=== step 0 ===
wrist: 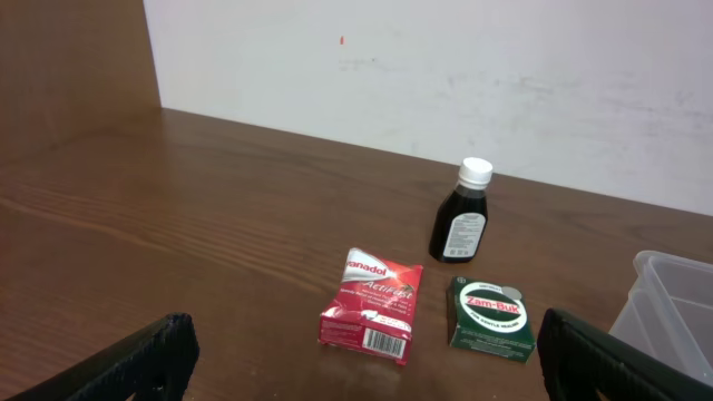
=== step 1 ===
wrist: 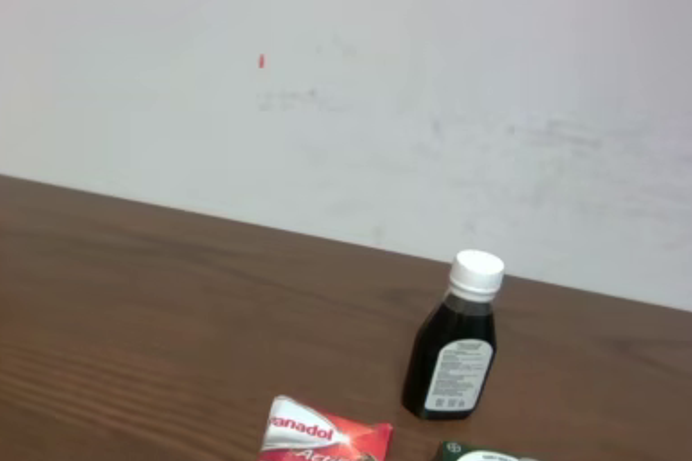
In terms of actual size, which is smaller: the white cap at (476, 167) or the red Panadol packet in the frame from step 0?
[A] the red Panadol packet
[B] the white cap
[B]
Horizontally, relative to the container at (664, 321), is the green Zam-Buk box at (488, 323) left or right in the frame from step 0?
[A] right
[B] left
[B]
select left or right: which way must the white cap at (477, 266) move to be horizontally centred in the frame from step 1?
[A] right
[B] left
[B]
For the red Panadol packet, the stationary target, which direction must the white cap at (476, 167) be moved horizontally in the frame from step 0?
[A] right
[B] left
[B]
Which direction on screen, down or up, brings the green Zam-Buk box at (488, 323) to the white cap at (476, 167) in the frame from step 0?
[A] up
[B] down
[A]
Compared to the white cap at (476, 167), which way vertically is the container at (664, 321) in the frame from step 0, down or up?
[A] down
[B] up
[A]
